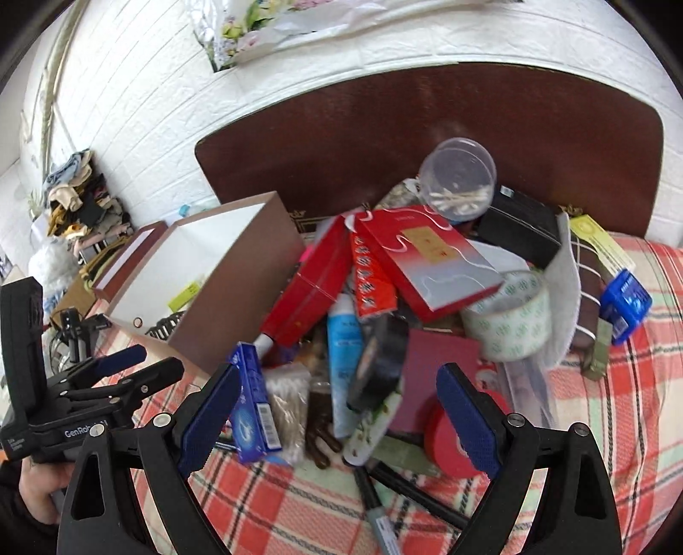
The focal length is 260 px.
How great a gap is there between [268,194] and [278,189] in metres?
0.090

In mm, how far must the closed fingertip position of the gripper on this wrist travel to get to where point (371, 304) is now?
96

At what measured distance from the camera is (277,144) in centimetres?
37.3

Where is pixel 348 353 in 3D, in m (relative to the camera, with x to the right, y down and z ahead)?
(0.007, 0.056, 0.235)

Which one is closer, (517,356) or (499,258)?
(517,356)

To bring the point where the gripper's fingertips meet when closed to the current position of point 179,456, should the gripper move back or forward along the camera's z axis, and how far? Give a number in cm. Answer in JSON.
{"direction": "back", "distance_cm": 7.2}

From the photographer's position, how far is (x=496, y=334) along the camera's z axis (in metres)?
0.181

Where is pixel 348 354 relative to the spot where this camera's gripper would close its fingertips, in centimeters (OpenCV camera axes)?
(0.6, 2.0, 10.5)

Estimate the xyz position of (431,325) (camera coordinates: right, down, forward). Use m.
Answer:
(0.090, 0.033, 0.249)

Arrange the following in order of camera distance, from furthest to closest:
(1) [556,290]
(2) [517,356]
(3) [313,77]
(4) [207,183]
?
(4) [207,183], (3) [313,77], (1) [556,290], (2) [517,356]

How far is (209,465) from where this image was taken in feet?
0.741

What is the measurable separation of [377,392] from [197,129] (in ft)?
1.785

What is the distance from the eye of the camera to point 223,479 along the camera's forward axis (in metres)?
0.211

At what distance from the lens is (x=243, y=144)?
38.6cm

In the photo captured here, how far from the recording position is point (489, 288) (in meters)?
0.204

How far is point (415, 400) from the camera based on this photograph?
17.8cm

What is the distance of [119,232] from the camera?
649 millimetres

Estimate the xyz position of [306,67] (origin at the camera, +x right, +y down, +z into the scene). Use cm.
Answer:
(-4.9, -32.5, 27.5)

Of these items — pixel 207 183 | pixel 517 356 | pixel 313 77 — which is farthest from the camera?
pixel 207 183

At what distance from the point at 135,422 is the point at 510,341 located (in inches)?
20.44

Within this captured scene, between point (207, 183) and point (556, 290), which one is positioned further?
point (207, 183)

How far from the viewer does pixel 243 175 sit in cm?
43.9

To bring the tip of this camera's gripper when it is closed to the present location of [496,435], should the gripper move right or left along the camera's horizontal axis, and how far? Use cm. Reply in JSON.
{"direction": "right", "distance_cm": 4.7}

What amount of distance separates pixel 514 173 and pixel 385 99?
7.97 inches

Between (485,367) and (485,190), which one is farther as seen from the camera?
(485,190)

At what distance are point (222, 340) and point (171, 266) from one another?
321 millimetres

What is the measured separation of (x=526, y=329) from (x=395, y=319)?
0.108 m
